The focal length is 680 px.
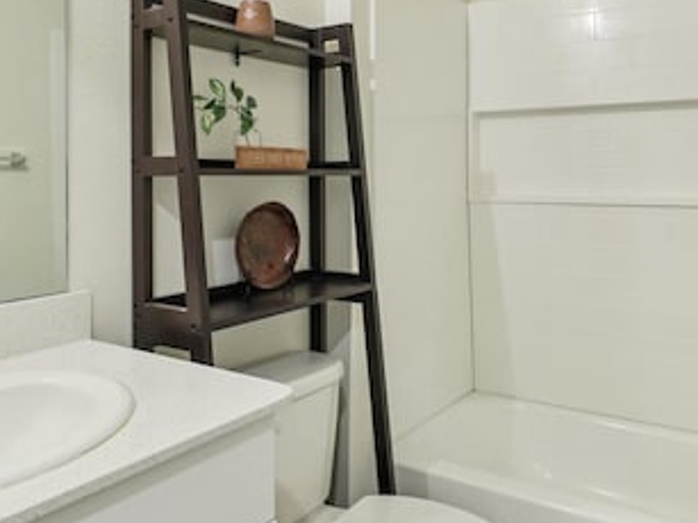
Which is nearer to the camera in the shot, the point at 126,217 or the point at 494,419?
the point at 126,217

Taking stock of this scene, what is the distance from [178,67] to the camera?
1.36 metres

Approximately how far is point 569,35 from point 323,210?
1.11 metres

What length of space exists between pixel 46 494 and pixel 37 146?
0.78 metres

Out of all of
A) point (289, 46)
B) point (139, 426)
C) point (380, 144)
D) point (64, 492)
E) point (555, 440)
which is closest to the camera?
point (64, 492)

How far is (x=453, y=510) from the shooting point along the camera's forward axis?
5.71 ft

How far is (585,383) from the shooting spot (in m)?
2.50

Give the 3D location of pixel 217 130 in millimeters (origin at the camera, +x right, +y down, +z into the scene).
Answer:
(-336, -337, 1712)

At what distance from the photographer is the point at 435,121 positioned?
7.86 ft

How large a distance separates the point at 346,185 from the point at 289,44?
49cm

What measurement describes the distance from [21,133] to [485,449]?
1.82 meters

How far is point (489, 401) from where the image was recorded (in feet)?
8.64

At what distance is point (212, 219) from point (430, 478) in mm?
985

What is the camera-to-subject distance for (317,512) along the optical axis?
1.81 metres

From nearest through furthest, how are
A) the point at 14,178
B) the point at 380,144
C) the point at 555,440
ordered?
the point at 14,178, the point at 380,144, the point at 555,440

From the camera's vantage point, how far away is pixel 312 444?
5.72 ft

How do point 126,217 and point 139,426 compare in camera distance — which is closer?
point 139,426

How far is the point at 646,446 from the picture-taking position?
2333 mm

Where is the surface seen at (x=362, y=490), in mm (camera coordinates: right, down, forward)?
(40, 657, 2124)

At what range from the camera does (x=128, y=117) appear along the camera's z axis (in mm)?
1489

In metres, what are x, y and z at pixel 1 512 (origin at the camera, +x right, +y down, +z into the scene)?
(-0.37, 0.26, 0.77)

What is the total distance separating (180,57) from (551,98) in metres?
1.50

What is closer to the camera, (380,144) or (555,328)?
(380,144)
